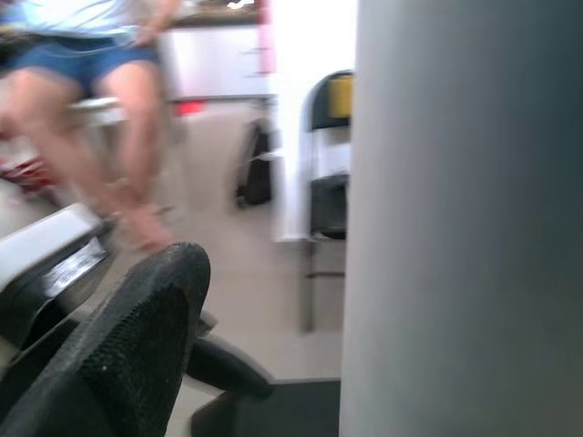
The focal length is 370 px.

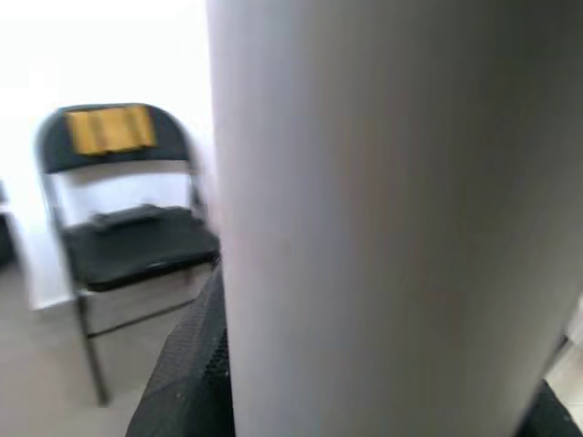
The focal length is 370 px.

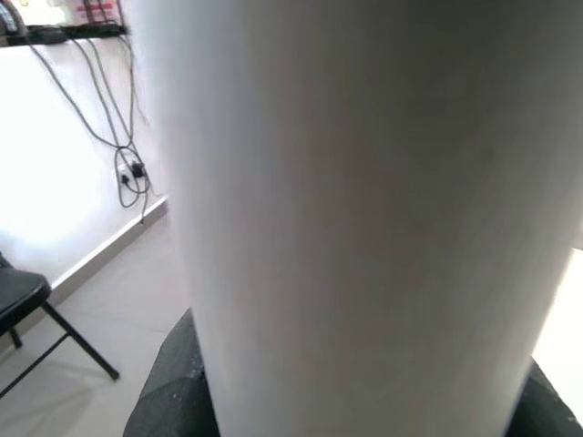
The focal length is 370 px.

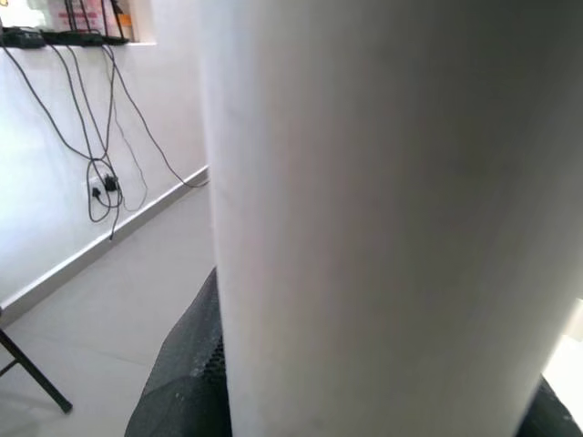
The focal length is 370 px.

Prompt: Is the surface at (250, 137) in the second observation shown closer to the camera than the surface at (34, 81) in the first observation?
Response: Yes

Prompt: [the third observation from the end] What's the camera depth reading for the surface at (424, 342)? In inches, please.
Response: 2.5 inches

